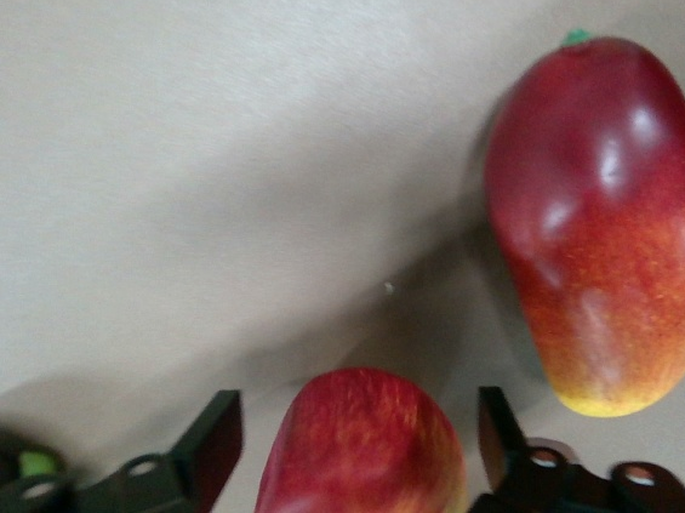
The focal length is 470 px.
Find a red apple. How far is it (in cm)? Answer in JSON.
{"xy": [365, 445], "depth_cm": 12.9}
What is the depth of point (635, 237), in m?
0.12
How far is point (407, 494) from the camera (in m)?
0.12
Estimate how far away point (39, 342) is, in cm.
17.3
